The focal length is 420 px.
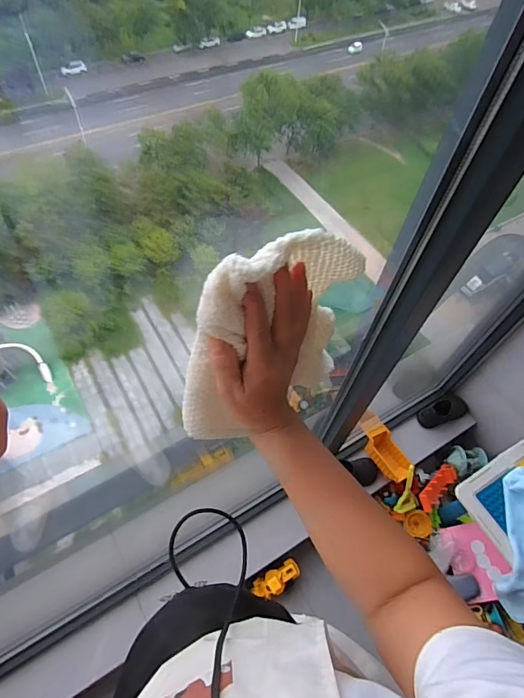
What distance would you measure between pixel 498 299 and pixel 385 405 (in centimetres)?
50.1

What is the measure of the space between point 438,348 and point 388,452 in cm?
42.6

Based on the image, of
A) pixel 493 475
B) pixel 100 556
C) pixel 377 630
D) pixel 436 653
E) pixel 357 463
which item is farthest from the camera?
pixel 357 463

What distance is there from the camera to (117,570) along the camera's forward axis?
4.028 ft

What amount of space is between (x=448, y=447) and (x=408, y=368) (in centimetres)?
30.2

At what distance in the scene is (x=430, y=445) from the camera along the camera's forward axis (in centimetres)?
144.6

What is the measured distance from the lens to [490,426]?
1435 mm

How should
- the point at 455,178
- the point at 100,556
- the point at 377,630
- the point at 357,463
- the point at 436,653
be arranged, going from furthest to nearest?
the point at 357,463 > the point at 100,556 > the point at 455,178 > the point at 377,630 > the point at 436,653

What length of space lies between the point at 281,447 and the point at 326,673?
0.560 ft

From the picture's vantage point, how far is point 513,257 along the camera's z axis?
111.3 centimetres

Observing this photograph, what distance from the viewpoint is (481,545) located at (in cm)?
122.4

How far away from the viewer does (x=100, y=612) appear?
1182mm

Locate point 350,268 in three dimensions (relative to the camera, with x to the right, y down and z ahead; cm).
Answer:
(8.2, -7.5, 39.3)

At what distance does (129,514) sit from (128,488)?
0.244 ft

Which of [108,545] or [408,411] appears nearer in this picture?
[108,545]

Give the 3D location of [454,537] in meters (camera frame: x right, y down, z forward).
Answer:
(0.574, 0.564, 1.262)

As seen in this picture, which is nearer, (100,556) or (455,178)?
(455,178)

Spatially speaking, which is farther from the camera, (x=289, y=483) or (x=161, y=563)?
(x=161, y=563)

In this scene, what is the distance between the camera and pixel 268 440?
0.393 meters

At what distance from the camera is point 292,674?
0.272 m

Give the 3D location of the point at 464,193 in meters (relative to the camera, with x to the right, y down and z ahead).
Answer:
(0.205, -0.158, 0.427)

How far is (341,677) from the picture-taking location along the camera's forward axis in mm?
273

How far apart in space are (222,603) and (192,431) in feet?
0.618
